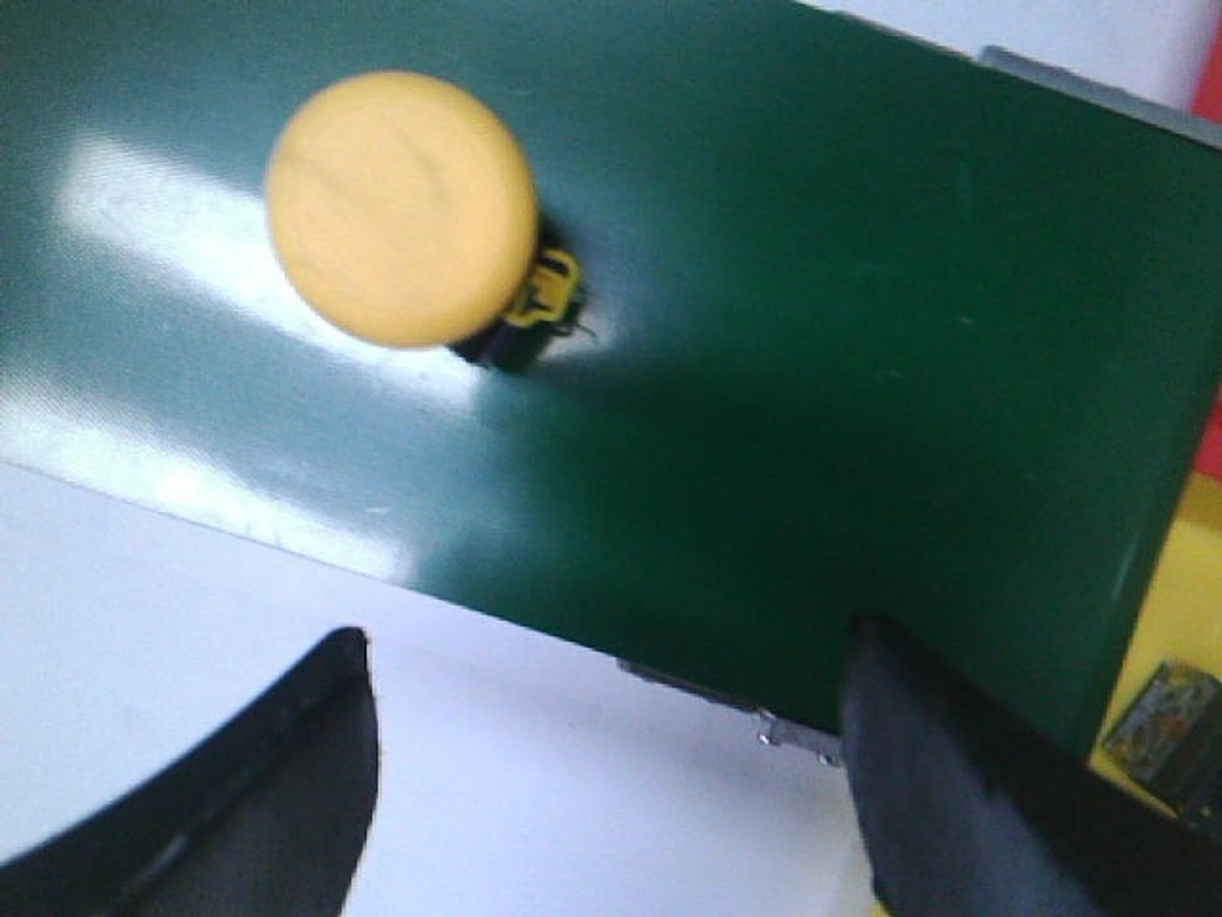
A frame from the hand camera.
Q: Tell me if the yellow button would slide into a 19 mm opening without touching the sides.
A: Nope.
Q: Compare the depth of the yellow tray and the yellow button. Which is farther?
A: yellow tray
